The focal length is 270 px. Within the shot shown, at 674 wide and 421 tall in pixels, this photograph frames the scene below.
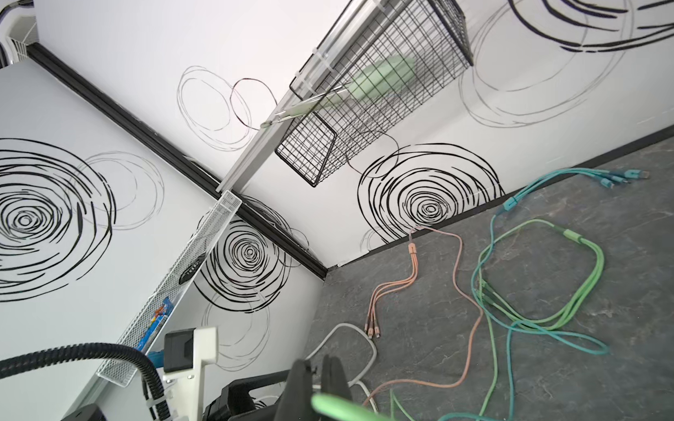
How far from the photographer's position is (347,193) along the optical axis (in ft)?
2.379

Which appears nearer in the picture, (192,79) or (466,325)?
(466,325)

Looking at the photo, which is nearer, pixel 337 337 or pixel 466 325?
pixel 466 325

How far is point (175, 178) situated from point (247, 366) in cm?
51.9

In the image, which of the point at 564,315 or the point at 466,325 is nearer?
the point at 564,315

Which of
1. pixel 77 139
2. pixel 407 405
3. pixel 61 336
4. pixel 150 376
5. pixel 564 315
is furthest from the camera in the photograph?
pixel 77 139

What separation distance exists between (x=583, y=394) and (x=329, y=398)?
15.26 inches

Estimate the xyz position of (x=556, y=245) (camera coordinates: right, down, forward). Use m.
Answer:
(0.321, 0.048, 0.431)

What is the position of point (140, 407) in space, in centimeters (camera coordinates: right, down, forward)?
(-40.7, 38.1, 52.3)

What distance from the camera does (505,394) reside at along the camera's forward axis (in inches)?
14.27

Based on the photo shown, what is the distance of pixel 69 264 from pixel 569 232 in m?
0.904

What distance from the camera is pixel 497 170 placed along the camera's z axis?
0.565 metres

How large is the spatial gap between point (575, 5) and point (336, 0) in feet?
1.047

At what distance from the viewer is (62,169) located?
57.6cm

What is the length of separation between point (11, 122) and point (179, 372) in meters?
0.730

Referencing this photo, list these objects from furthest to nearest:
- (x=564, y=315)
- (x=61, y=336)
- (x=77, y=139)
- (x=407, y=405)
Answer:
1. (x=77, y=139)
2. (x=61, y=336)
3. (x=407, y=405)
4. (x=564, y=315)

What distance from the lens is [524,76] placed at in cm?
45.4

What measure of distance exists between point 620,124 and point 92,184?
102.5 cm

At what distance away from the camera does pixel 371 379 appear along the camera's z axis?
1.704 ft

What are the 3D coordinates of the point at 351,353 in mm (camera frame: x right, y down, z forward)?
(29, 294, 596)

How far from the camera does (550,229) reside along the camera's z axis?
0.454 metres

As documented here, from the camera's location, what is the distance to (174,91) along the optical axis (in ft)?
2.052

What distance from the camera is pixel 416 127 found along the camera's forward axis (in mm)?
556
